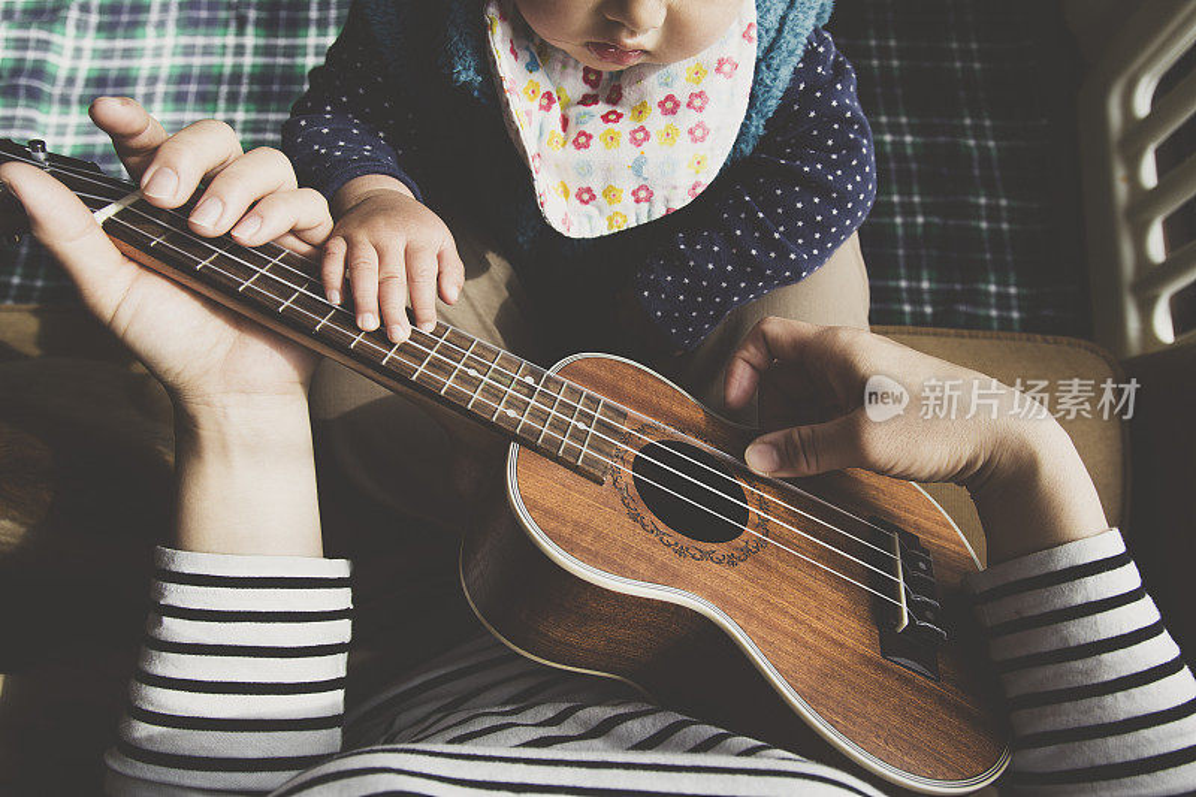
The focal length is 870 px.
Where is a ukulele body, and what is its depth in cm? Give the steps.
Location: (734, 597)
Edges: (510, 494), (1003, 727)
Apparent span = sqrt((1003 - 510)^2 + (727 - 494)^2) = 545 px
Real span ≈ 21.4 cm
Depth = focal length * real span / apparent span = 870 * 21.4 / 545 = 34.2 cm
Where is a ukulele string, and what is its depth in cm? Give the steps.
Location: (532, 401)
Edges: (60, 168), (891, 557)
Apparent span = sqrt((891 - 60)^2 + (557 - 168)^2) = 918 px
Real span ≈ 38.7 cm
Depth = focal length * real span / apparent span = 870 * 38.7 / 918 = 36.7 cm
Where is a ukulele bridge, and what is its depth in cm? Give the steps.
Location: (911, 606)
Edges: (900, 527), (920, 675)
Apparent span = sqrt((920 - 900)^2 + (675 - 527)^2) = 149 px
Real span ≈ 6.0 cm
Depth = focal length * real span / apparent span = 870 * 6.0 / 149 = 35.0 cm
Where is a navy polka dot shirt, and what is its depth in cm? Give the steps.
Location: (669, 251)
Edges: (283, 130), (861, 220)
Apparent span = sqrt((861 - 283)^2 + (220 - 130)^2) = 585 px
Real span ≈ 27.2 cm
Depth = focal length * real span / apparent span = 870 * 27.2 / 585 = 40.5 cm
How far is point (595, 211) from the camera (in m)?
0.399
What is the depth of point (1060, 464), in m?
0.355
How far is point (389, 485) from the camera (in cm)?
44.9
